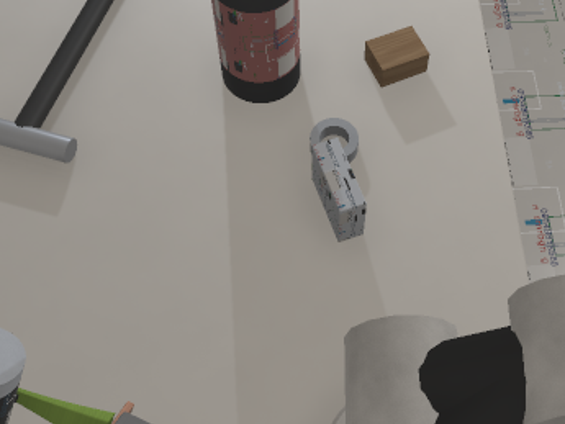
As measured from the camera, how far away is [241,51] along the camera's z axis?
0.965m

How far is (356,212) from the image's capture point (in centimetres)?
91.1

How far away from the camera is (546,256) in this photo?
178.7cm

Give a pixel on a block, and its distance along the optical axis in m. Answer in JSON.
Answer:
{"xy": [397, 56], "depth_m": 1.029}

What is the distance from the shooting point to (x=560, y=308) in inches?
23.42

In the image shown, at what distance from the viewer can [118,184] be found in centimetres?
100.0

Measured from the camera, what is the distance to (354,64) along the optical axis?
1.066 meters

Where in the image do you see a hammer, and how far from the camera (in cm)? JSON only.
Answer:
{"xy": [54, 77], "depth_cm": 103.7}

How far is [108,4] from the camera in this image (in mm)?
1094
